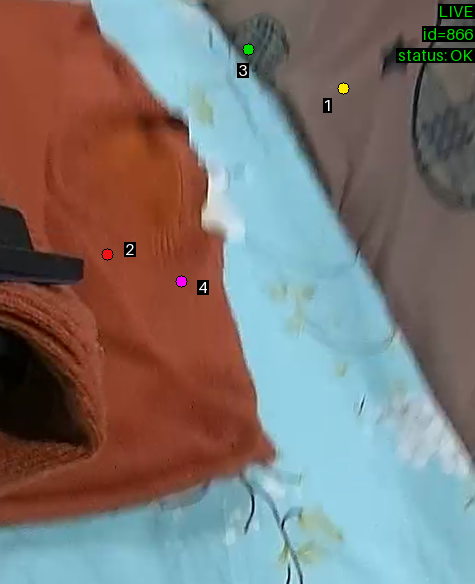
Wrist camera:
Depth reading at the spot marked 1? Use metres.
around 0.469m
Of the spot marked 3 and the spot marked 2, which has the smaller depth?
the spot marked 2
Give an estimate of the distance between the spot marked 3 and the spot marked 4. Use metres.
around 0.433m
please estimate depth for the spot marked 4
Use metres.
around 0.279m
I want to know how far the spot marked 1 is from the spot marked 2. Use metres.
around 0.326m
